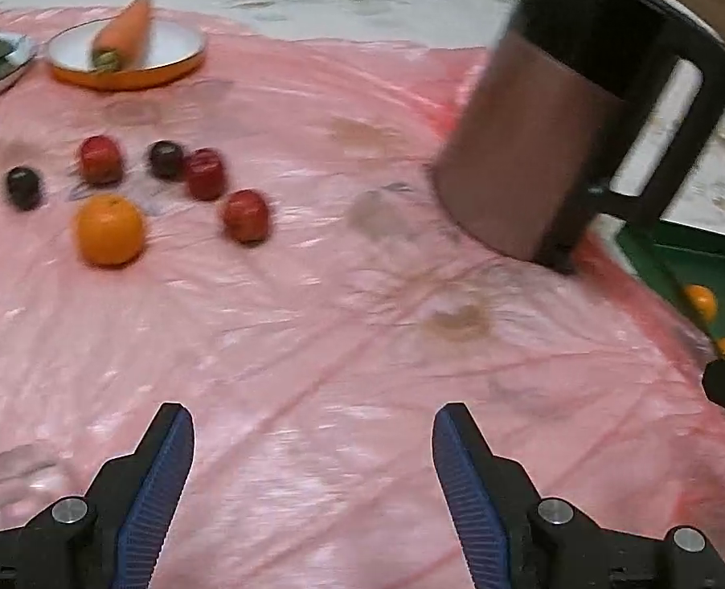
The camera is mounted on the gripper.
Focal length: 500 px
Relative to the camera, the point at (573, 552) sits at a depth of 0.067 m.
Straight-line distance, the point at (362, 137) to the point at (65, 276): 0.271 m.
Checking the point at (375, 161) against the point at (65, 276), the farther from the camera turns out to be the point at (375, 161).
Between the point at (362, 137) and the point at (213, 354), the nearer to the camera turns out to be the point at (213, 354).
A straight line from the point at (213, 354) to the point at (573, 552) would be 0.203 m long.
Measured point to point, the point at (375, 161) and the point at (374, 351) are 0.195 m apart.
Relative to the camera, the point at (165, 222) sits at a depth of 0.292 m.
The depth at the point at (374, 351) is 0.262 m.
